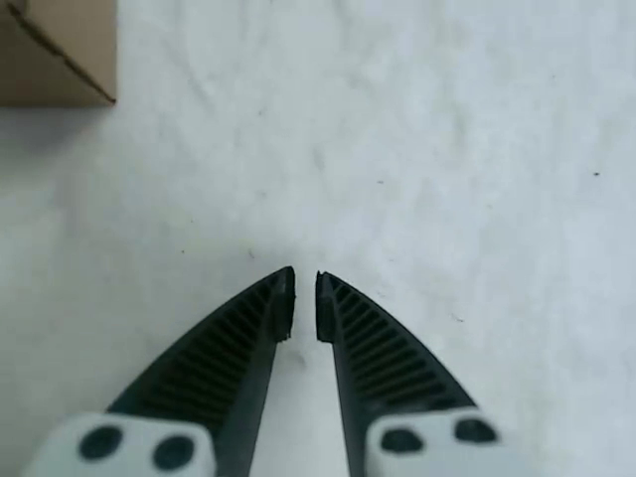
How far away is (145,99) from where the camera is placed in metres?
0.172

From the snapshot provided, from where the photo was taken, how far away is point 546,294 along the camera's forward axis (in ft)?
0.613

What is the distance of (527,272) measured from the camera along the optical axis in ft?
0.613

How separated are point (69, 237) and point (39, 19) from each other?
80 millimetres

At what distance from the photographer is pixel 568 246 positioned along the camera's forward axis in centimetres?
18.9

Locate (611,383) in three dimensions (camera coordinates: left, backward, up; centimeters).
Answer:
(-12.4, -18.7, -6.2)

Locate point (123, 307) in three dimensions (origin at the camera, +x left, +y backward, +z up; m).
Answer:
(0.068, -0.164, -0.027)

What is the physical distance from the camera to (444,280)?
0.182 metres

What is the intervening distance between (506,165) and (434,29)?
0.211ft

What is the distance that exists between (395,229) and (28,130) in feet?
0.470

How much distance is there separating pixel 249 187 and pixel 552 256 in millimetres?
127

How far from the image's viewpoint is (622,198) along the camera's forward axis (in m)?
0.194

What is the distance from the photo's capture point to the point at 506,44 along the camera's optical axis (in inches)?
7.60

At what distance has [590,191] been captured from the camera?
7.61 inches

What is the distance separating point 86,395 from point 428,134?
163 millimetres

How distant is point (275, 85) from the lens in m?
0.178

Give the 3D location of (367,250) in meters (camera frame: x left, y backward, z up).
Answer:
(-0.022, -0.178, -0.007)

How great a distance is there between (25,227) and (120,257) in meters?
0.035
